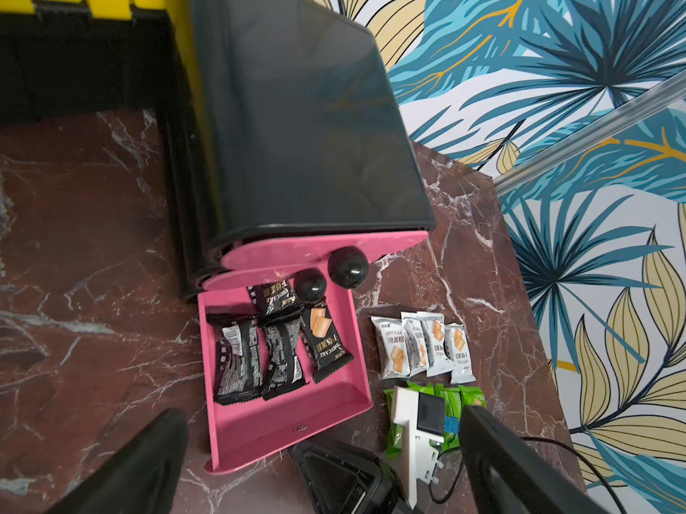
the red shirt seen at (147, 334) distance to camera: red shirt not visible
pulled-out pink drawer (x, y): (290, 422)
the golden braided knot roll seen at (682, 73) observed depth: not in the image
